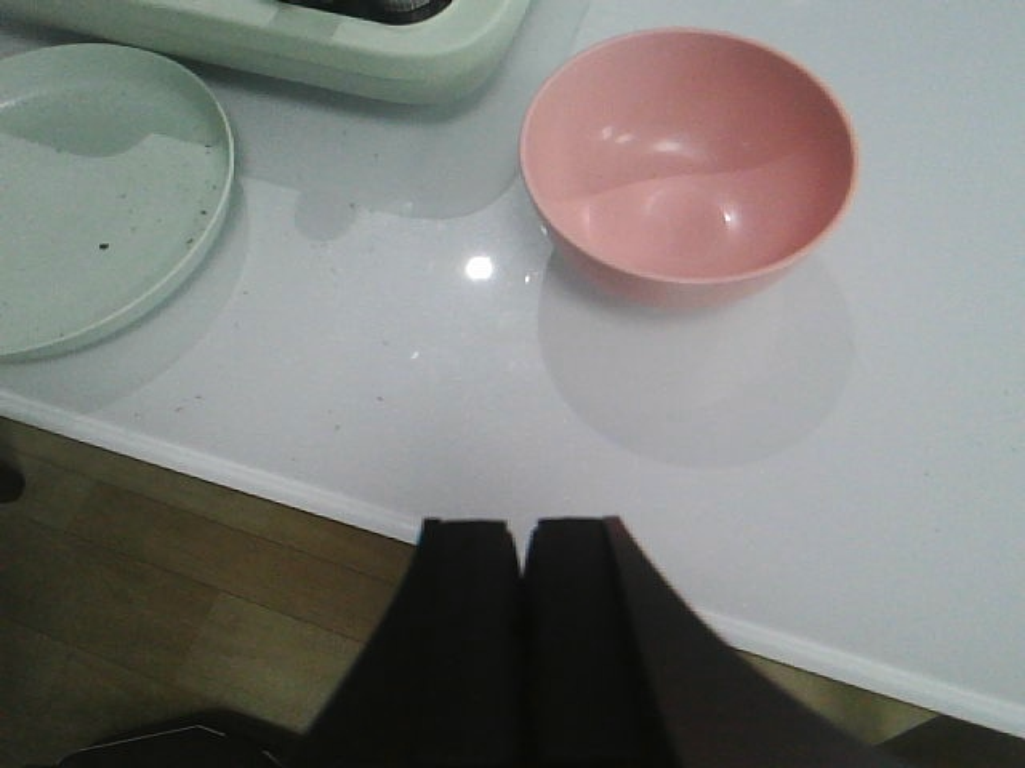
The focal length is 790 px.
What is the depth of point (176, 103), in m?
0.41
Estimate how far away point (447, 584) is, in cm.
9.2
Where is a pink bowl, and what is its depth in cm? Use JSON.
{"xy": [689, 159], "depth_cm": 35.6}
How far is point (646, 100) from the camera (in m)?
0.36
